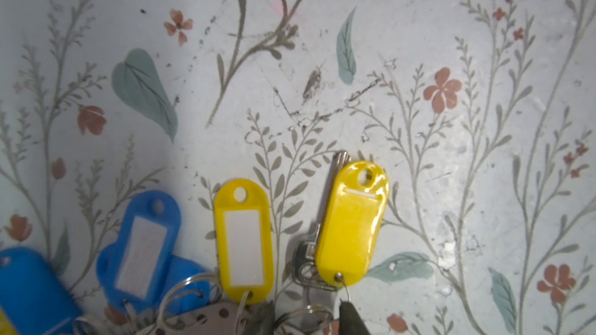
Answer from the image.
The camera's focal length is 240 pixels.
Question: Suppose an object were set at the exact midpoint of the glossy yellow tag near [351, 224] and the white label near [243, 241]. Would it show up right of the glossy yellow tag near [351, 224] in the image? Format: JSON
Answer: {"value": "no"}

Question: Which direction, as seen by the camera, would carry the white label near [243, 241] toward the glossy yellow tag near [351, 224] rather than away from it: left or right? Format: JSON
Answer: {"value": "right"}

